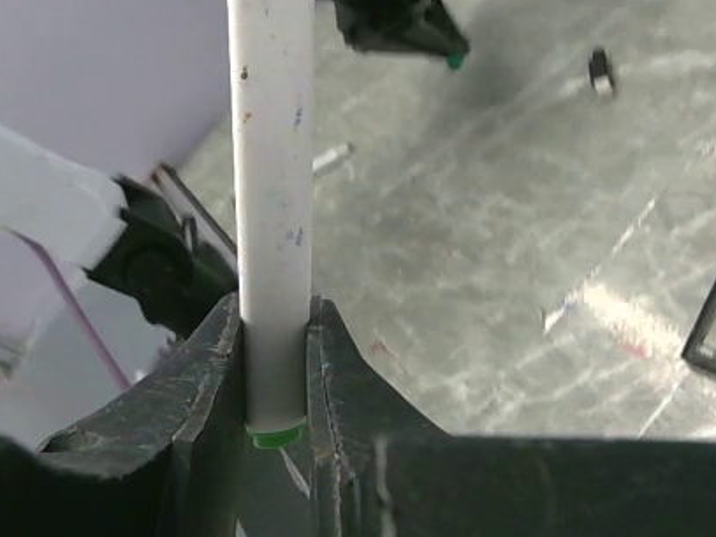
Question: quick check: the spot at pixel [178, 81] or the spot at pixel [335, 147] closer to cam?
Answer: spot at pixel [335, 147]

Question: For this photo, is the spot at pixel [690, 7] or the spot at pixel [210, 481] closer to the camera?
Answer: spot at pixel [210, 481]

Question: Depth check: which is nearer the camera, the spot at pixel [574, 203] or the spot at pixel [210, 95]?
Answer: spot at pixel [574, 203]

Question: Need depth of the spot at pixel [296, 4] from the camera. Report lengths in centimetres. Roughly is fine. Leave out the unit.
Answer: 10

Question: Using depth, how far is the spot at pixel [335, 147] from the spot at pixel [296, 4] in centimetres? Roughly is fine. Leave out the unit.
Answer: 54

